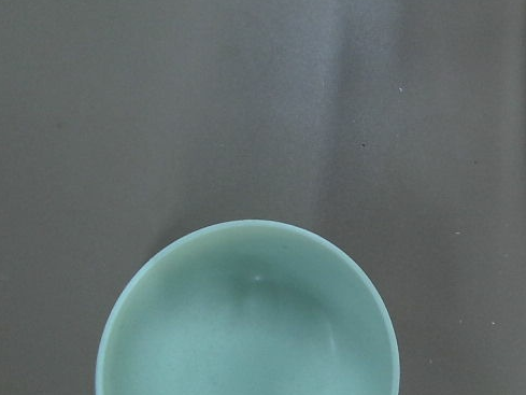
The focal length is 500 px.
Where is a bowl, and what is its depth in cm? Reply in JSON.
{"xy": [247, 363], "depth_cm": 27.3}
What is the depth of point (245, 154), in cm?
30.0
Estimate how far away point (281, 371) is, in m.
0.273
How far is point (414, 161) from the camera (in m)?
0.304
